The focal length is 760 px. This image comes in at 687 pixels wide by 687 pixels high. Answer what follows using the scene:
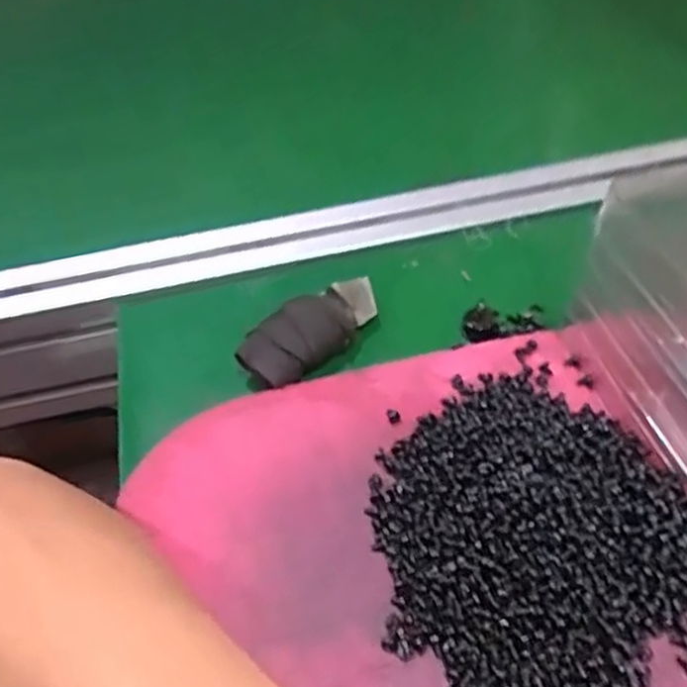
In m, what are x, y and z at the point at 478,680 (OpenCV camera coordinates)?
(0.041, 0.103, 0.237)

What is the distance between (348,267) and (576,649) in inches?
8.62

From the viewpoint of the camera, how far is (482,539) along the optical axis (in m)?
0.259

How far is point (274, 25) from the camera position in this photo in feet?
3.318

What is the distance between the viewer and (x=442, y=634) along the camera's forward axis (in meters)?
0.247

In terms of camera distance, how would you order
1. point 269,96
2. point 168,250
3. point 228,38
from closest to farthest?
point 168,250, point 228,38, point 269,96

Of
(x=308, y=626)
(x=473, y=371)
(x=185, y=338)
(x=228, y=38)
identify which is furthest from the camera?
(x=228, y=38)

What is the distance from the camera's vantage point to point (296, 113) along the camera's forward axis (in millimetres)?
1151

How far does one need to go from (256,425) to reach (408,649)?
110 millimetres

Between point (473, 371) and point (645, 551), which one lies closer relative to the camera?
point (645, 551)

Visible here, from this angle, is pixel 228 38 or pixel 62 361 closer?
pixel 62 361

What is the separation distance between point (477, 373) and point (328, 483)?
80 mm

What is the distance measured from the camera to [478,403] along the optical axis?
1.011 ft

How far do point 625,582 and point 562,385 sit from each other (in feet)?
0.294

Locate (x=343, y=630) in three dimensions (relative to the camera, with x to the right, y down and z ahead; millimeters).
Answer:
(0, 95, 254)

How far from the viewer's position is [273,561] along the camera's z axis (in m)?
0.273

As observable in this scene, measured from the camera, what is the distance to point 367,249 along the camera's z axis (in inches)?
15.94

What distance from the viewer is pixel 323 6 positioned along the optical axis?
3.403ft

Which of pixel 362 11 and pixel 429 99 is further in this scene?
pixel 429 99

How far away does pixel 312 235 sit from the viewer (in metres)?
0.416

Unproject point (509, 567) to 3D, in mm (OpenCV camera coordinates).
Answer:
(54, 73, 250)

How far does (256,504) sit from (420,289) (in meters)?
0.145

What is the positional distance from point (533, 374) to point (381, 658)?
0.437ft
